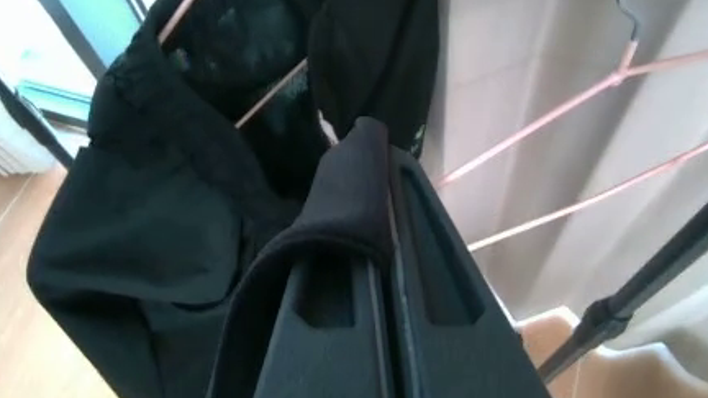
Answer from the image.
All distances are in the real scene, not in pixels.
The vector from the point at (267, 135) to the point at (294, 125) has a length of 0.026 m.
The front-to-back separation from the point at (426, 67) back to the point at (528, 315) is 0.683 m.
Depth-wise, the point at (551, 180) exceeds the point at (267, 135) by 0.303 m.
The scene depth at the point at (202, 49) is 0.397 m.
In this image, the depth of the point at (294, 125) is roughly 0.488 m.
The point at (35, 184) lies at roughly 1.537 m from the camera.
distance from the point at (528, 315) to the point at (551, 180) is roughly 0.563 m
